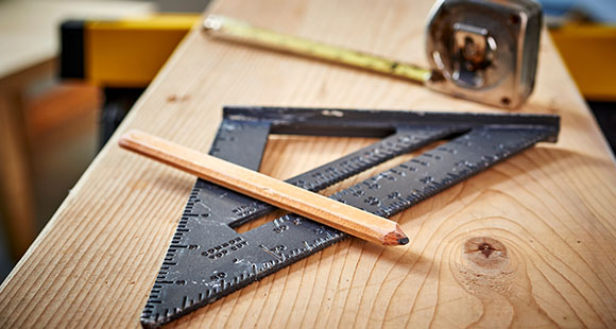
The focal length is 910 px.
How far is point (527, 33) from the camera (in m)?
0.514
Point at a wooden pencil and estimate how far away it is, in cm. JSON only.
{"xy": [268, 190], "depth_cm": 44.6}
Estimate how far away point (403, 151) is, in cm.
49.0
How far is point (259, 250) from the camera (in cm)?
41.8
